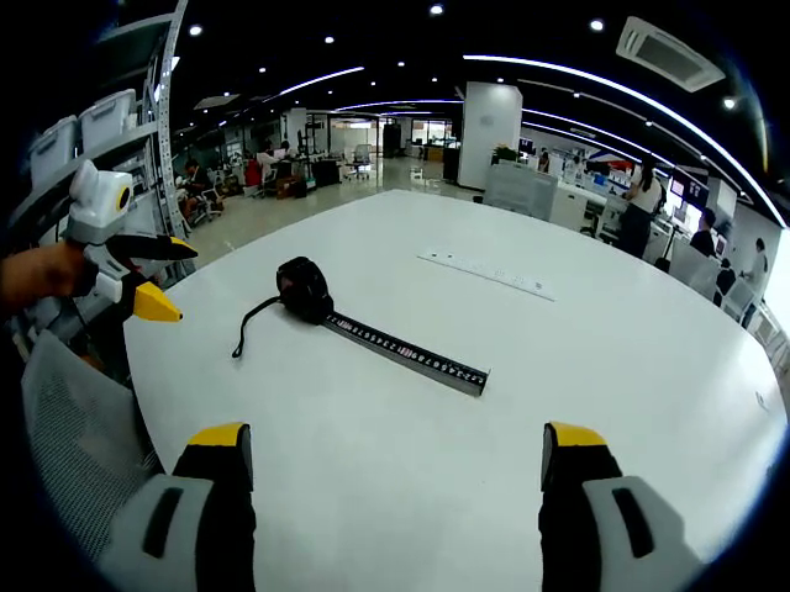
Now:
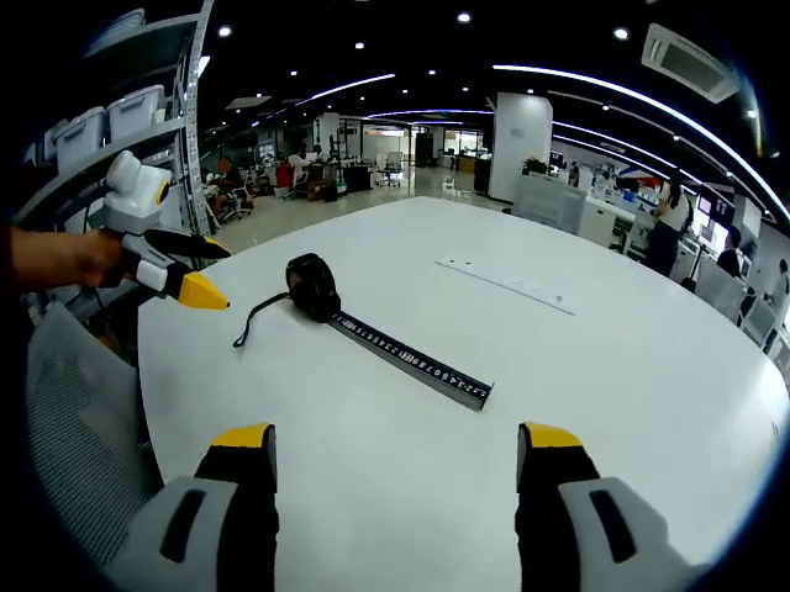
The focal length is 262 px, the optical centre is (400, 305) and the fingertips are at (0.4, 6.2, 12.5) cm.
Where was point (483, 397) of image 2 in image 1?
[481, 384]
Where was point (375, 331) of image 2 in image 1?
[372, 329]
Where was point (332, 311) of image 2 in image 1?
[326, 312]
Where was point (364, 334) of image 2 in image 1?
[361, 333]
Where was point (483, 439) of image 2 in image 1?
[480, 425]
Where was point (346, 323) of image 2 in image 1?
[341, 324]
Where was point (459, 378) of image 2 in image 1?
[457, 367]
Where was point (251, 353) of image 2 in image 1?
[248, 361]
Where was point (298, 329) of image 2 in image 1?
[293, 333]
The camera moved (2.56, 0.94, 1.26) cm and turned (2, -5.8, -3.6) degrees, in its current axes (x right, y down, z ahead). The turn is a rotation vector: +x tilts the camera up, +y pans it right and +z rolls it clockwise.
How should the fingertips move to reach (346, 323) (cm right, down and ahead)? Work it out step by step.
Same point in image 1: (341, 324)
Lens distortion: small
Without the rotation = (341, 324) rotated by (-2, 5.8, 3.6) degrees = (367, 330)
Disparity in x = 367 - 346 = 21 px
Pixels from centre = 367 - 400 = -33 px
Depth = (focal length × move right - pixels from centre × move ahead) / disparity = (262 × 2.56 - (-33) × 1.26) / 21 = (670.72 - (-41.58)) / 21 = 712.3 / 21 = 33.9 cm
Right of the camera ≈ -7.2 cm
Down from the camera ≈ 2.4 cm
From the fingertips = (right, down, depth) - fingertips = (-7.2, 2.4, 33.9) - (0.4, 6.2, 12.5) = (-7.6, -3.8, 21.4) cm
Is that point where the fingertips would close? no
